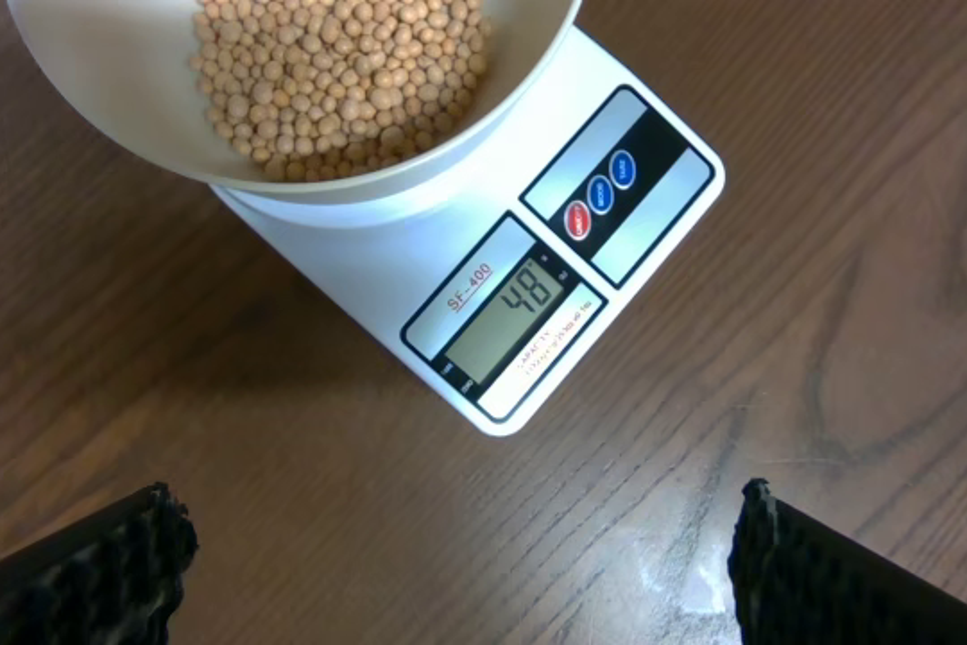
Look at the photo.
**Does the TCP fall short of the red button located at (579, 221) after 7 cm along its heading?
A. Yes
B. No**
A

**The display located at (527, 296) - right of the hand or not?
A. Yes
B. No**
A

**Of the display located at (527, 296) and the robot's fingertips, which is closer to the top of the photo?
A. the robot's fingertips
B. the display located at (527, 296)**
B

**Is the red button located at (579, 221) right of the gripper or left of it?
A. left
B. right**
B

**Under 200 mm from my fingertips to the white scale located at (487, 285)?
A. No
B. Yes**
B

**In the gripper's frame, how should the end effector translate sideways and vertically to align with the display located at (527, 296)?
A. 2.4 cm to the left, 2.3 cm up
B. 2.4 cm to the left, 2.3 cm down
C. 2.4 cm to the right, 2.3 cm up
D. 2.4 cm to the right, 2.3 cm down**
D

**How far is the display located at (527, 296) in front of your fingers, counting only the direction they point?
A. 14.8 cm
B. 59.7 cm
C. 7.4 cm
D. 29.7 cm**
A

